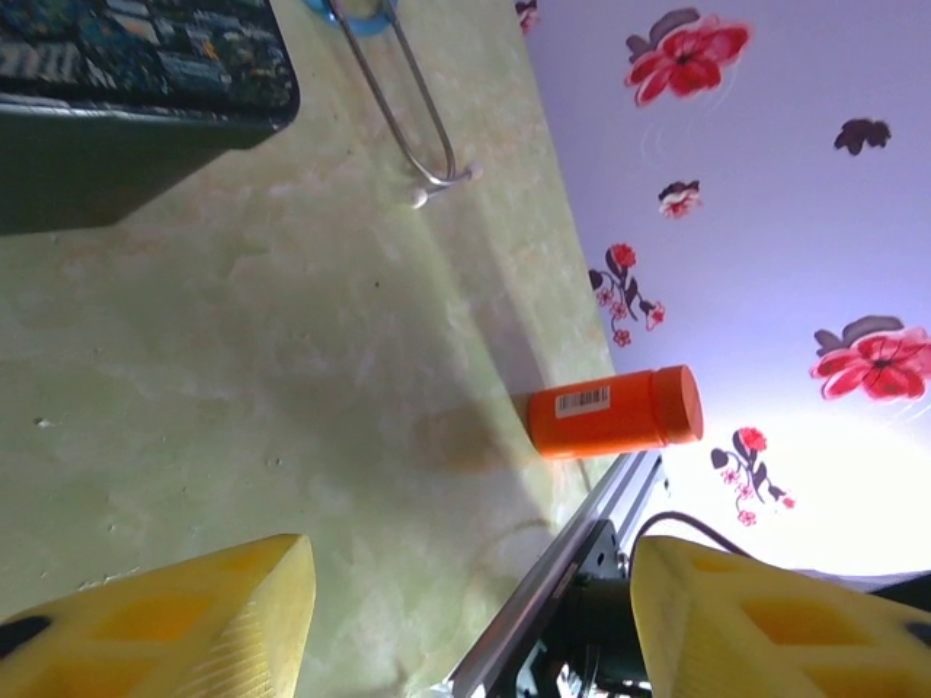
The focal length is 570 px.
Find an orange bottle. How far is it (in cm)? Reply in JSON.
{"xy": [645, 410], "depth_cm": 36.0}
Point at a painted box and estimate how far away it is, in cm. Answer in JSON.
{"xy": [124, 93], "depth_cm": 10.9}
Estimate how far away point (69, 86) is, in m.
0.100
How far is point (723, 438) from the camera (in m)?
0.634
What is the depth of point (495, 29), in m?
0.518
